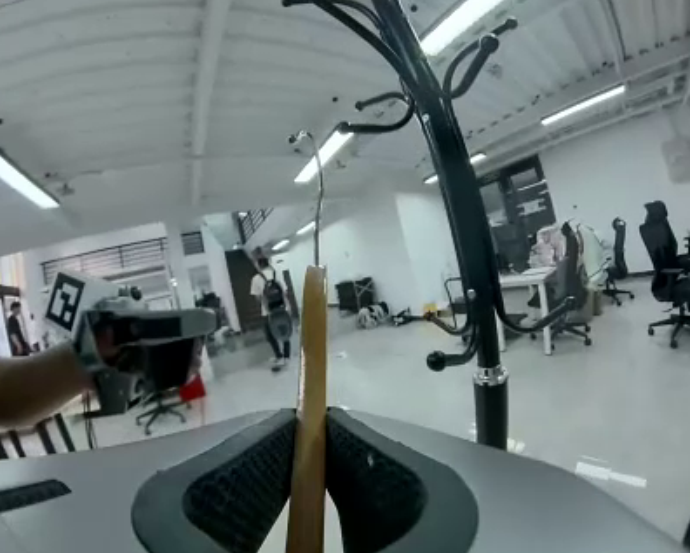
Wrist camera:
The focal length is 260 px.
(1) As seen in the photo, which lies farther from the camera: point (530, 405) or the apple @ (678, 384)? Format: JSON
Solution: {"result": null}
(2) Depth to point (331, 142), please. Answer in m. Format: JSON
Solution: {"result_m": 2.44}
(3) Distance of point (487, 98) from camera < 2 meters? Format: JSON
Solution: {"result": false}
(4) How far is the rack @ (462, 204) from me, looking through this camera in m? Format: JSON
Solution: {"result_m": 0.34}
